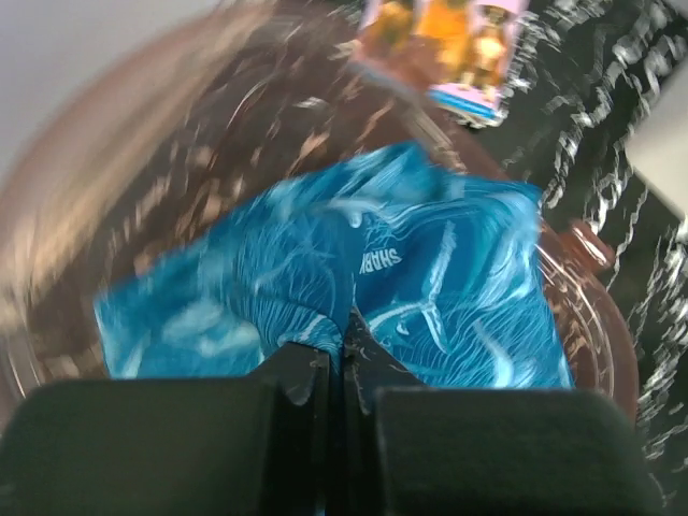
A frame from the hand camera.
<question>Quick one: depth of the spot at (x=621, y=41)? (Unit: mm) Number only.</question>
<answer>480</answer>
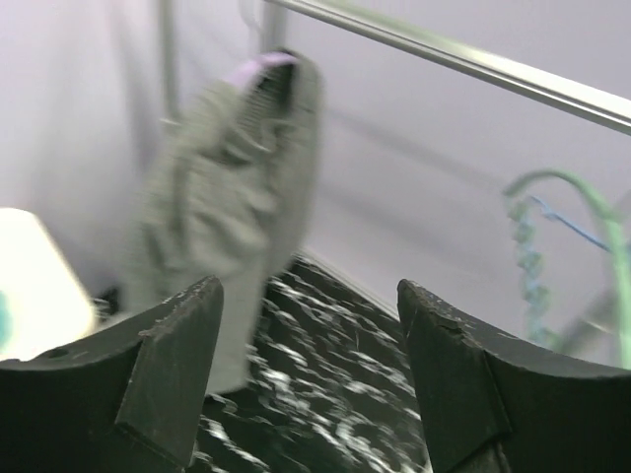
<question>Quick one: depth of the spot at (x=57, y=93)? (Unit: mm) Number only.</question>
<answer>472</answer>
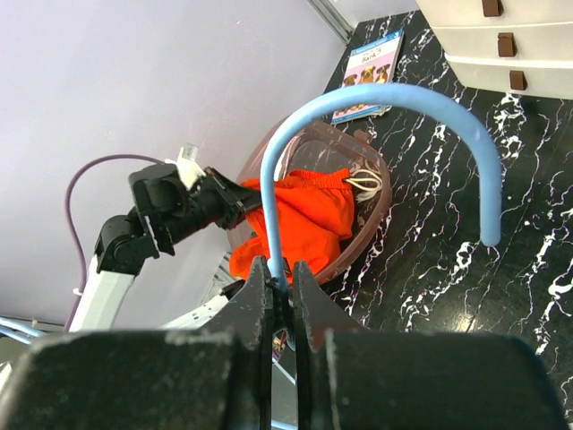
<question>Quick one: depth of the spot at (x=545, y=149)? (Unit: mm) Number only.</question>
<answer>525</answer>
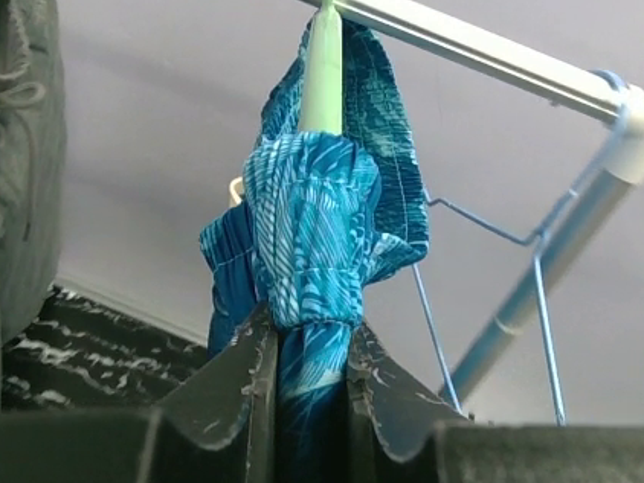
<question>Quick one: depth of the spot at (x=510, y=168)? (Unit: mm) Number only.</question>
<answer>616</answer>
